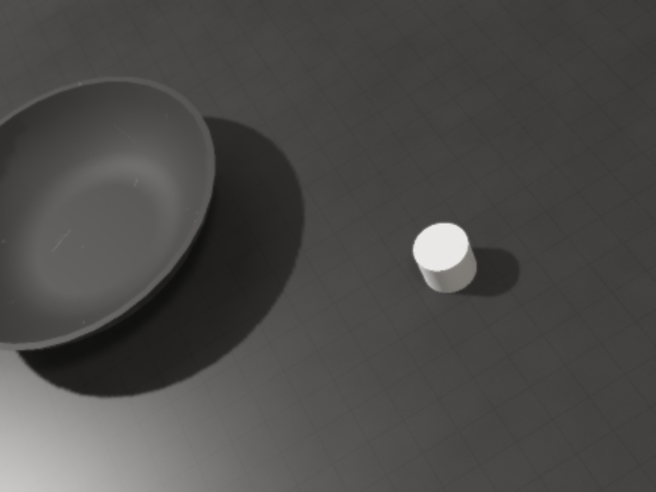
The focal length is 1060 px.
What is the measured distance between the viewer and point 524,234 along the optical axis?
1.370 ft

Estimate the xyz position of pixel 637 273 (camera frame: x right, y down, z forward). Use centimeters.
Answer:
(11.6, 1.0, 39.3)

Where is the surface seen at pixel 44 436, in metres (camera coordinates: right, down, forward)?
(-0.116, 0.078, 0.438)

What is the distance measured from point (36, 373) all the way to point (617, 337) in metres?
0.24

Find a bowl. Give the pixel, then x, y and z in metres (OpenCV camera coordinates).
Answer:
(67, 215), at (-0.121, -0.014, 0.495)

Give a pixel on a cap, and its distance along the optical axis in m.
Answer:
[445, 257], 0.402 m

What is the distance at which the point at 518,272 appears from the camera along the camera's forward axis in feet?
1.34

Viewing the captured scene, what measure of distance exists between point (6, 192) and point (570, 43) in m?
0.27

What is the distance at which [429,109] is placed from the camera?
0.47 meters

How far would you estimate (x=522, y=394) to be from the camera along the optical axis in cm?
38.2

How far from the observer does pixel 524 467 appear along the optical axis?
368mm

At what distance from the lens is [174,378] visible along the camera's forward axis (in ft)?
1.42

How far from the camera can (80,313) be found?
46.1 cm

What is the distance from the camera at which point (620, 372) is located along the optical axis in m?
0.38
